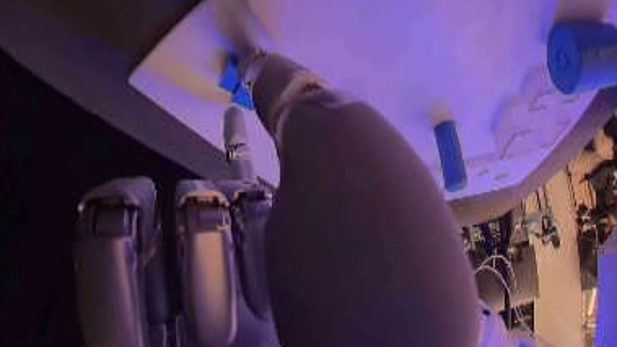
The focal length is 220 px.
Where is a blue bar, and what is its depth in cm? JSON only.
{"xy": [450, 158], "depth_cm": 12.1}
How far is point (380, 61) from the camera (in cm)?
9.4
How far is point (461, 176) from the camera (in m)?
0.115
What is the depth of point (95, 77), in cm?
12.5
